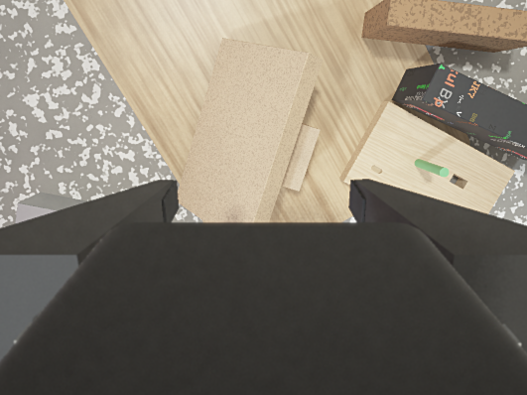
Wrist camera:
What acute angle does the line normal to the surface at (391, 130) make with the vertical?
0 deg.
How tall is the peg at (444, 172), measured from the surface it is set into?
0.05 m.
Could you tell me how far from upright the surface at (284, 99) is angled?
43 deg.
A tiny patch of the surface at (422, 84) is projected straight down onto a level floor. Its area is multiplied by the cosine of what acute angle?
90 deg.
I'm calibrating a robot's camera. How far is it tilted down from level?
75 deg.
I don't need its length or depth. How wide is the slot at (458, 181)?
0.01 m.
